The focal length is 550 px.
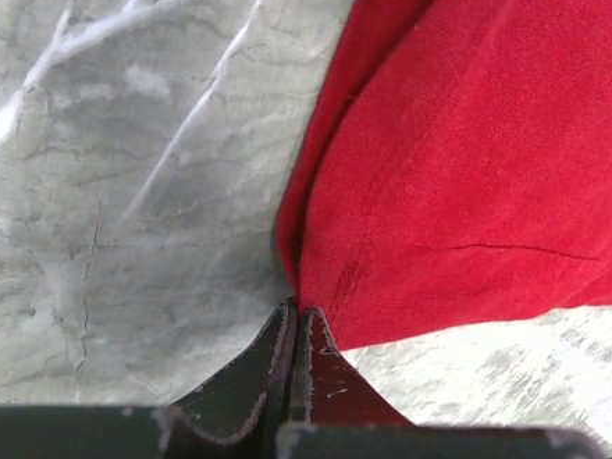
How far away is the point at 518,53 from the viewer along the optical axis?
0.153 meters

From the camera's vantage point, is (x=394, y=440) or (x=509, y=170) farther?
(x=509, y=170)

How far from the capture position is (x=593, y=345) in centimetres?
29.1

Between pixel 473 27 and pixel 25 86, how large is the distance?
0.104m

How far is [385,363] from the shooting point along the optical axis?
20.3 cm

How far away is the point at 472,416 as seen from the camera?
0.264 metres

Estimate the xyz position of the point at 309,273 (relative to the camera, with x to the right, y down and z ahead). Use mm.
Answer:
(1, 13, 156)

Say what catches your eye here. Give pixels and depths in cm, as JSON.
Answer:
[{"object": "red t-shirt", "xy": [534, 124], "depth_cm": 17.2}, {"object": "table", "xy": [61, 194], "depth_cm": 11.4}]

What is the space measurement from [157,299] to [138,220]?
0.080 feet

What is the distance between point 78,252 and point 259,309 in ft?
0.178

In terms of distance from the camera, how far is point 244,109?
4.83 inches

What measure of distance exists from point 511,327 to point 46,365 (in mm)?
184

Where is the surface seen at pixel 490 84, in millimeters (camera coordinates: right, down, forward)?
(52, -41, 153)

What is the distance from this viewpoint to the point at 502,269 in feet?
0.664

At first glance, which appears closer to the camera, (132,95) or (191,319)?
(132,95)

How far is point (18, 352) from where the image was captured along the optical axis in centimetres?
12.8

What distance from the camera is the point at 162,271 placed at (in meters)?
0.135

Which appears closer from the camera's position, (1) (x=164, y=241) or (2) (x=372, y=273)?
(1) (x=164, y=241)
